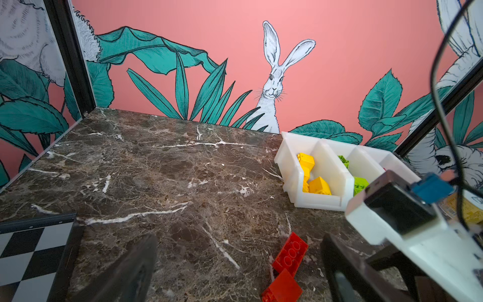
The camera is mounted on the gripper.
Operator: vertical offset of the chessboard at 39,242 from the tool axis in the end effector's frame?
Robot: Down: 9.4 cm
Operator: would 4.4 cm of forward travel leave the gripper short of the chessboard
Reply YES or NO.
Robot: YES
Operator: Along the gripper's pointing direction, how far is the fingertip plane from the yellow lego at 317,186?
Robot: 24.8 cm
